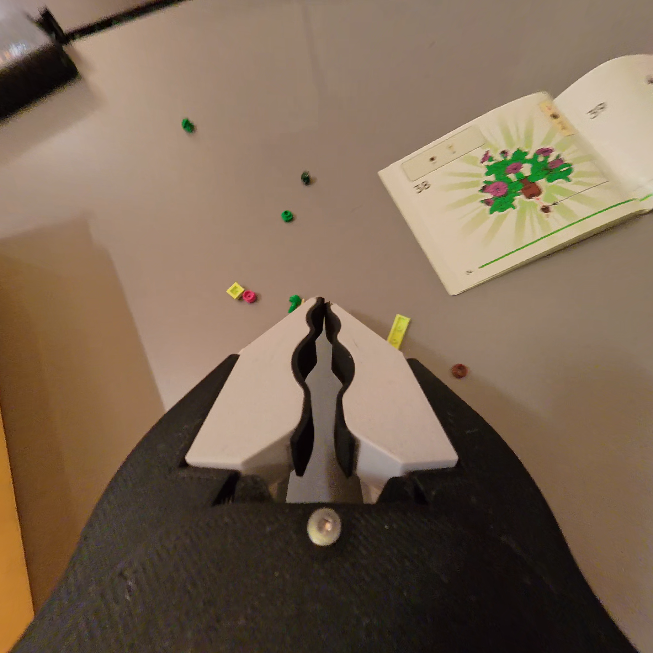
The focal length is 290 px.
<question>I'm trying to tell which is farther from the camera, pixel (442, 480) or pixel (417, 15).</question>
<answer>pixel (417, 15)</answer>
<question>How far is pixel (328, 184) from me, looking through this camera? In cm, please. Just the number.</question>
<answer>20.3</answer>
<question>Tell me the distance between pixel (608, 274) and pixel (408, 369). In cm, please. Just the number.</question>
<answer>17.5</answer>
<question>camera to pixel (608, 274) distance pls
In cm, please. Just the number.</question>
<answer>17.4</answer>
<question>Need the farther of pixel (408, 369) and pixel (209, 95) from the camera.</question>
<answer>pixel (209, 95)</answer>
